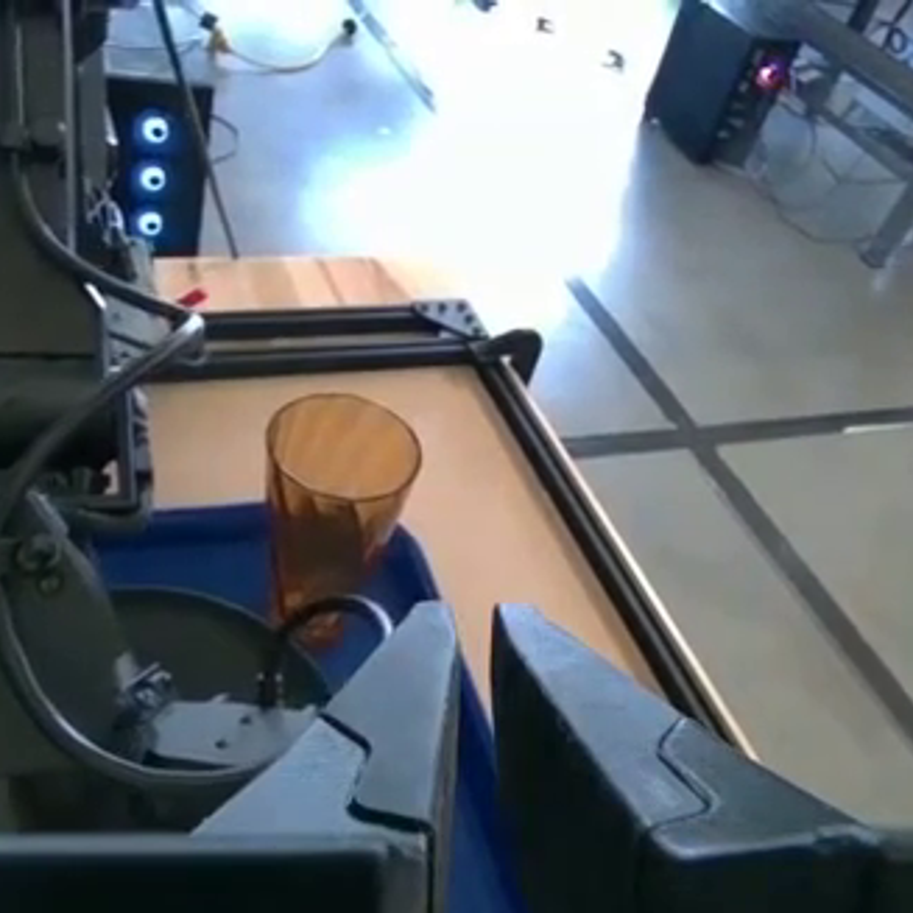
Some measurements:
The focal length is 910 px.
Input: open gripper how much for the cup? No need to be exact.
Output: 77 millimeters
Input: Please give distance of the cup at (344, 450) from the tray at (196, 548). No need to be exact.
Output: 171 millimeters
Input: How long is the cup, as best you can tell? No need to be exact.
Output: 123 millimeters
